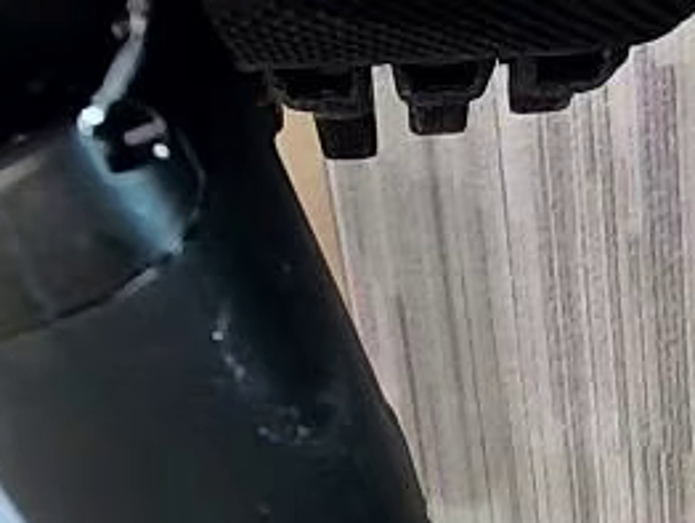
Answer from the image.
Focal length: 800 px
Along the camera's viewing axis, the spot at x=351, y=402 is 7.4cm out.
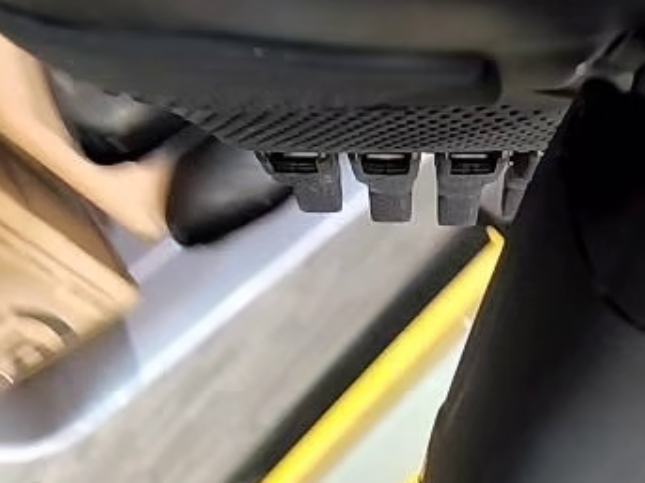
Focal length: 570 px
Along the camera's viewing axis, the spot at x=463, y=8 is 5.2cm out.
